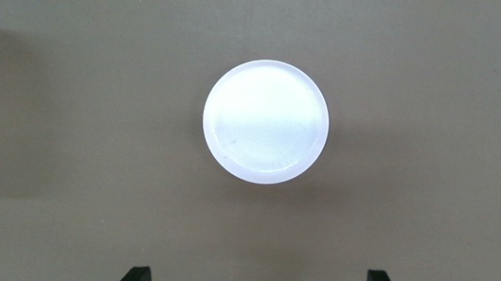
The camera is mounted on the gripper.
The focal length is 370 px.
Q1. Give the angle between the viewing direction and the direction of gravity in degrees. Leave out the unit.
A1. 13

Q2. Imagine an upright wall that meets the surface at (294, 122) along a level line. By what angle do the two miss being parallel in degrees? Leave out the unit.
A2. 87

